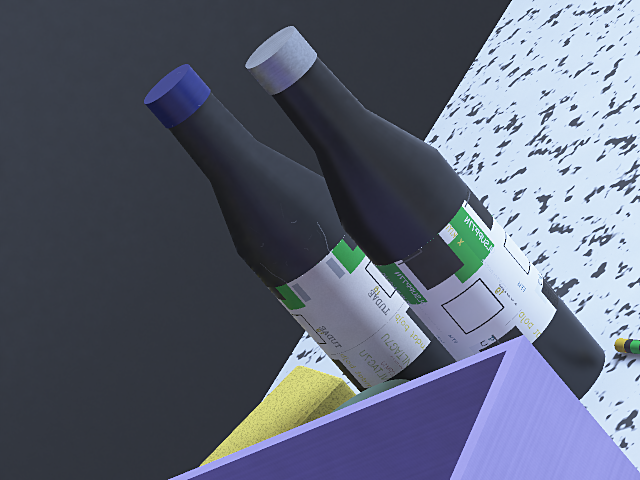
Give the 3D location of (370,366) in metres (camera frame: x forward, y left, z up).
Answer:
(1.226, -0.026, -0.066)

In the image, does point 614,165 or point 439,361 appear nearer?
point 439,361

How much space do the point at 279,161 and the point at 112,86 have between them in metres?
0.60

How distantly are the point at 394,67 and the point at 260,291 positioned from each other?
282 mm

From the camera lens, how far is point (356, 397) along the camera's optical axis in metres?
1.22

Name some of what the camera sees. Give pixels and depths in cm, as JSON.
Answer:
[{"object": "bottle", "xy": [423, 222], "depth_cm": 111.9}]

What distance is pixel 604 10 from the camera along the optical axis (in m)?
1.56

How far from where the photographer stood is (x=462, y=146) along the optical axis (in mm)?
1544

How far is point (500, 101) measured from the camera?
1562 millimetres

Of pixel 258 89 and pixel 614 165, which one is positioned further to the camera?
pixel 258 89

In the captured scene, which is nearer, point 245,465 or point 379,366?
point 245,465

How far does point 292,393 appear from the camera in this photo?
1325 millimetres

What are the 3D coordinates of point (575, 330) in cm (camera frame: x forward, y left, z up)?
(116.3, -12.7, -4.5)

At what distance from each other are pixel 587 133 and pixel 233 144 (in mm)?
305

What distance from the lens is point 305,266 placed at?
1201mm

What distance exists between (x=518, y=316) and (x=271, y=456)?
266 mm

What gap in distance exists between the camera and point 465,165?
151.3cm

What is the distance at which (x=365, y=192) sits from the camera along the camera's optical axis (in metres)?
1.12
